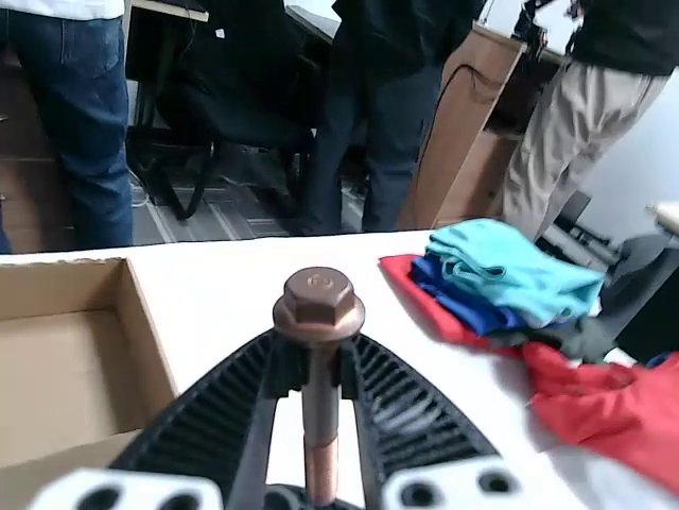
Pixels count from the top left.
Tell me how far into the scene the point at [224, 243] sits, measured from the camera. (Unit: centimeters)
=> about 54.4 centimeters
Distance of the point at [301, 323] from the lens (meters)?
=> about 0.121 meters
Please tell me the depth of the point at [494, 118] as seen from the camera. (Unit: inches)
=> about 75.8 inches
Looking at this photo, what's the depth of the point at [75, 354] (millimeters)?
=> about 365 millimeters
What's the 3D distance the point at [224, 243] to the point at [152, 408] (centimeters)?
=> about 24.3 centimeters
